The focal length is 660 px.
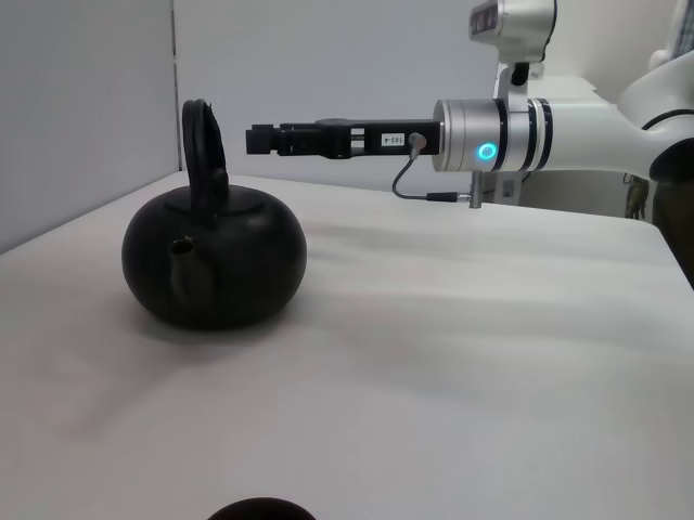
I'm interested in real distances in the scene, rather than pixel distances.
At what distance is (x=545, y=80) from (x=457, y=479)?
7.645ft

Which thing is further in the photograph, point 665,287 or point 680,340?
point 665,287

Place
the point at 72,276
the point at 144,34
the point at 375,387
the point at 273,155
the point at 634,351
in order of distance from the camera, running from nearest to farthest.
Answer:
the point at 375,387 → the point at 634,351 → the point at 72,276 → the point at 144,34 → the point at 273,155

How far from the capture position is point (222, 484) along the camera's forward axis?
32.8 centimetres

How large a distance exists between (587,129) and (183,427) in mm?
325

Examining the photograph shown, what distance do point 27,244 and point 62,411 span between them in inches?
11.45

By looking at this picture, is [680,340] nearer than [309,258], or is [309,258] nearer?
[680,340]

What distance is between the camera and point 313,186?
0.836m

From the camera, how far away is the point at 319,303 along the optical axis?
52.1cm

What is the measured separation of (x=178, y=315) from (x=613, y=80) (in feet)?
7.874

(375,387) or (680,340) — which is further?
(680,340)

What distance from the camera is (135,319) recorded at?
0.487 metres

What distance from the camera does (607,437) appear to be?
37.6cm

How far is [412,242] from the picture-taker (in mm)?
662

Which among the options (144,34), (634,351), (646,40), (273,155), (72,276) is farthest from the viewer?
(646,40)

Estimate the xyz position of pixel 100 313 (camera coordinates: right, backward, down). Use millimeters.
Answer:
(-178, -494, 38)

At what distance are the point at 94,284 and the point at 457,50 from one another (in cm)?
46.8

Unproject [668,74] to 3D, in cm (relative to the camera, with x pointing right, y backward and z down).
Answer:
(22.6, -45.8, -13.0)

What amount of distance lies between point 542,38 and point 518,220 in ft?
1.067

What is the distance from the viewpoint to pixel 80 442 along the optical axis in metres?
0.355

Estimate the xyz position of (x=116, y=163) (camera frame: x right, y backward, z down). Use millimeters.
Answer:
(-250, -745, -112)

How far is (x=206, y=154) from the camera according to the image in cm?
43.8

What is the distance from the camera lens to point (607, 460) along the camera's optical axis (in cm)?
35.7
